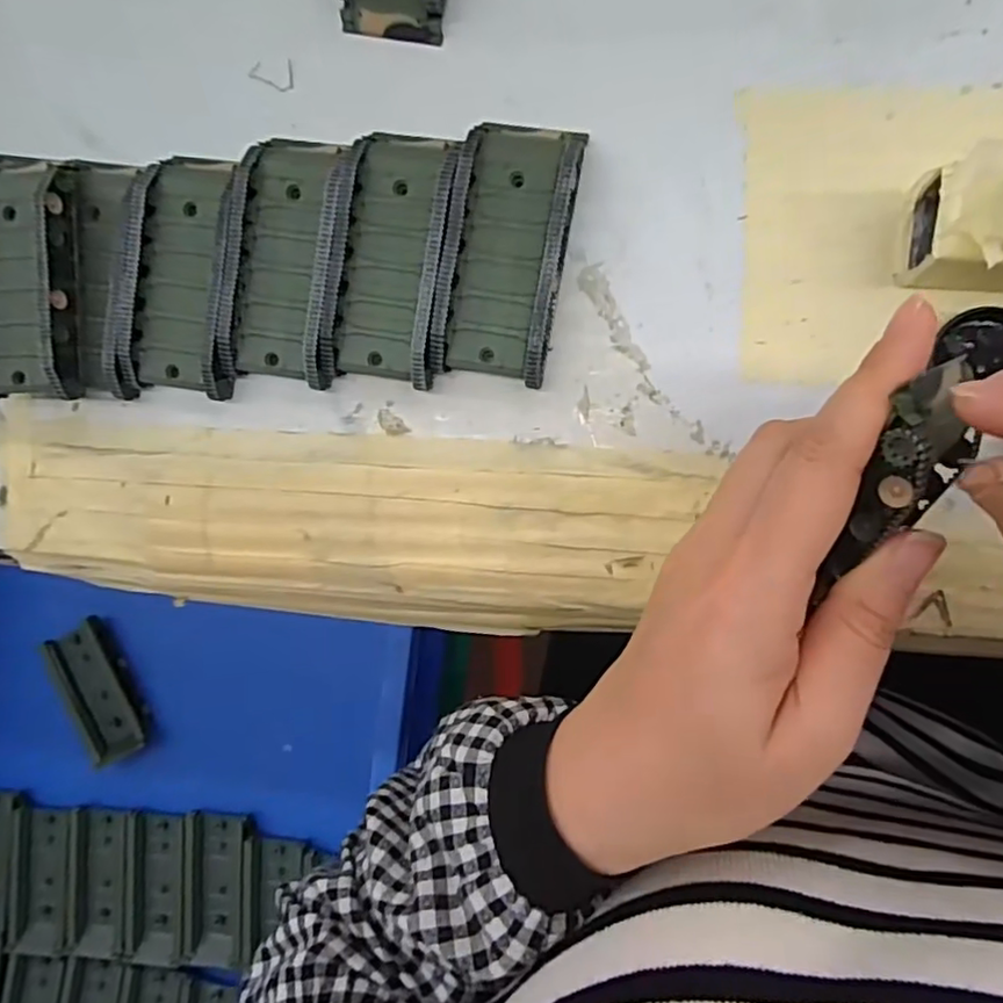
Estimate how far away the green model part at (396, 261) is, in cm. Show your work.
Edges: (409, 136), (376, 376)
Actual size ~ 9.5 cm
Size in pixels = sqrt((409 - 376)**2 + (376 - 136)**2) = 242 px
Focal length ~ 690 px
Distance = focal length * actual size / size in pixels = 690 * 9.5 / 242 = 27.1 cm
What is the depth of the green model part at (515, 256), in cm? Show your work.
Edges: (527, 126), (480, 371)
Actual size ~ 9.5 cm
Size in pixels = sqrt((527 - 480)**2 + (371 - 126)**2) = 249 px
Distance = focal length * actual size / size in pixels = 690 * 9.5 / 249 = 26.3 cm
